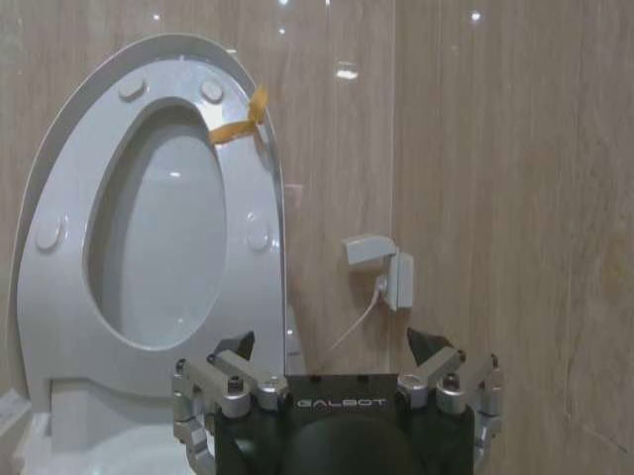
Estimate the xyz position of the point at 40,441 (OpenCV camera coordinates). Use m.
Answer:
(-0.357, 0.193, 0.399)

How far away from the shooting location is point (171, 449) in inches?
16.29

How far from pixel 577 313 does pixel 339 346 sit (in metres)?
0.55

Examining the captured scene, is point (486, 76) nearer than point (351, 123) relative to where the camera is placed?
Yes

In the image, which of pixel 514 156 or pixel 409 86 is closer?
pixel 514 156

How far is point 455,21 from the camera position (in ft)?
1.96

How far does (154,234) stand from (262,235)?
198 mm

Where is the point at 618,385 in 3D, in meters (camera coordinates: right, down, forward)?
(0.270, 0.100, 0.288)

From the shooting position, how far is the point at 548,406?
0.36m

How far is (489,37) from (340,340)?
574 mm

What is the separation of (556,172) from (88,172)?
63.5 cm

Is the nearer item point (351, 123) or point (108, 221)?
point (108, 221)

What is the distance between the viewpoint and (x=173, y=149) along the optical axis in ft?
1.80

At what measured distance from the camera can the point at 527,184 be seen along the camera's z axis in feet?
1.33

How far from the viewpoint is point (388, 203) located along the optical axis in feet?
2.78

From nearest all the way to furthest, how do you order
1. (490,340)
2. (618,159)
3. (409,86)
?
(618,159)
(490,340)
(409,86)

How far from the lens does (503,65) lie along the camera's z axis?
45.6cm

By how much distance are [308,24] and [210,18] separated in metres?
0.25

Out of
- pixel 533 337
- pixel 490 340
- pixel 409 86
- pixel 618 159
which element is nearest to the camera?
pixel 618 159

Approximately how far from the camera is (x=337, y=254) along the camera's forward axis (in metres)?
0.82

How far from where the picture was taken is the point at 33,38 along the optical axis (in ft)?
2.43

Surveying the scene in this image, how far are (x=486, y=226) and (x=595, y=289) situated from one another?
7.21 inches

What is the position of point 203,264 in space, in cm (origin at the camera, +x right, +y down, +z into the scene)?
(-19.7, 3.1, 53.2)
